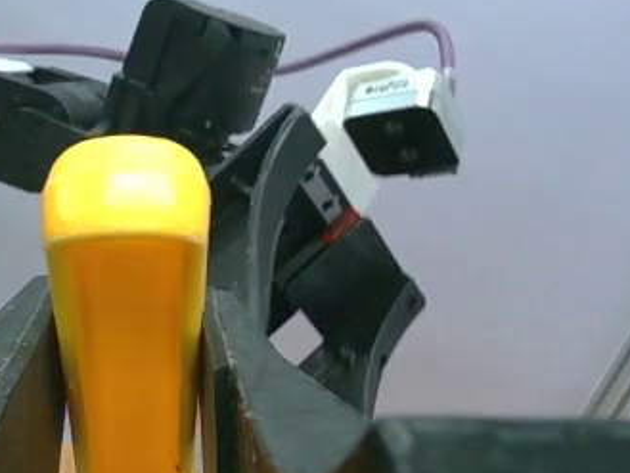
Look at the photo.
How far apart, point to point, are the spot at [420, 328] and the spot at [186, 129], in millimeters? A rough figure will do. 605 millimeters
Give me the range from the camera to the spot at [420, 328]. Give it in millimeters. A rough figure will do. 955 millimeters
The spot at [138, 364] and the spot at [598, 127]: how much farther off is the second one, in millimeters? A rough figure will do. 775 millimeters
